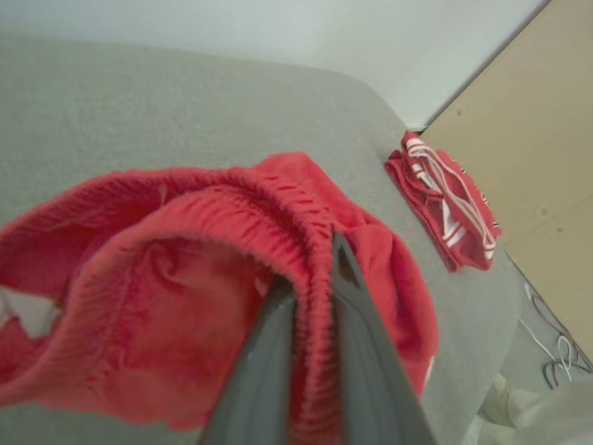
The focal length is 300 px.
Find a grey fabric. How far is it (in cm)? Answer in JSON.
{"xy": [44, 112], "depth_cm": 18.2}
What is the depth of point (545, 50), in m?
0.95
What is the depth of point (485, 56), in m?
1.03
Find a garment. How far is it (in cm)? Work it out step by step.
Pixel: (434, 183)
Endpoints: (404, 135), (488, 267)
Size in the image = sqrt((488 - 404)^2 + (267 - 135)^2) = 156 px
Physical size: about 18.4 cm
Depth = focal length * physical size / size in the image = 300 * 18.4 / 156 = 35.4 cm
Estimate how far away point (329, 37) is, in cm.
60.3
